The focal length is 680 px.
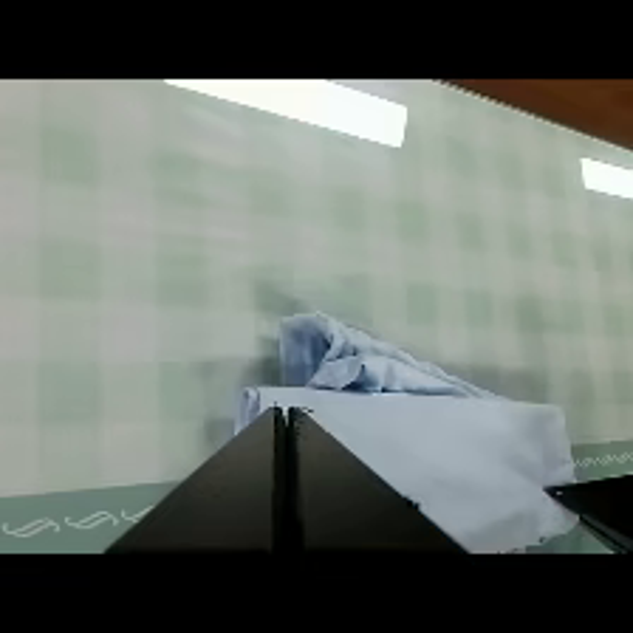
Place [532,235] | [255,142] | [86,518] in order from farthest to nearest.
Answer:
[532,235] → [255,142] → [86,518]

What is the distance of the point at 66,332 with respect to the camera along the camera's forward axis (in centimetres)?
41.5

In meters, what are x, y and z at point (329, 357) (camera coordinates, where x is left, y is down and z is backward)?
(-0.025, 0.022, -0.495)

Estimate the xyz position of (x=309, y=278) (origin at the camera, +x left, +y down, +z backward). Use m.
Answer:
(-0.011, -0.038, -0.530)

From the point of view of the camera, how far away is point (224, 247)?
49.1 cm

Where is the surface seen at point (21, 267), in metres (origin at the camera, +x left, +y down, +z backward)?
(0.164, -0.036, -0.407)

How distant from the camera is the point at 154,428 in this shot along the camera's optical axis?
43.6cm

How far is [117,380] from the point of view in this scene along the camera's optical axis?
42.8 centimetres

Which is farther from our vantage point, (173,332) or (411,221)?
(411,221)

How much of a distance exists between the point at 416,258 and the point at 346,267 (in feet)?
0.273

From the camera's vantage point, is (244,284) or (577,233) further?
(577,233)

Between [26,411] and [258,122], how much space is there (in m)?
0.278

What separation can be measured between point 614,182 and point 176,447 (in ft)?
2.137

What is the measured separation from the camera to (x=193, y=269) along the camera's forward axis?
1.552 ft

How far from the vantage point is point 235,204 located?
19.80 inches

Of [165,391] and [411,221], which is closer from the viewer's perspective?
[165,391]

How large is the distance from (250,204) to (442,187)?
218mm

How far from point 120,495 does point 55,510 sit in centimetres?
3.9

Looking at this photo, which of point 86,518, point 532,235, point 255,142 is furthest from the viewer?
point 532,235

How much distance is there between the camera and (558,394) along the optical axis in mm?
685

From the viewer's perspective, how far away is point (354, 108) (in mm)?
591

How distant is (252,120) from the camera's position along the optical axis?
1.724 feet

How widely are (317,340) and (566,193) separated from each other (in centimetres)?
41.3
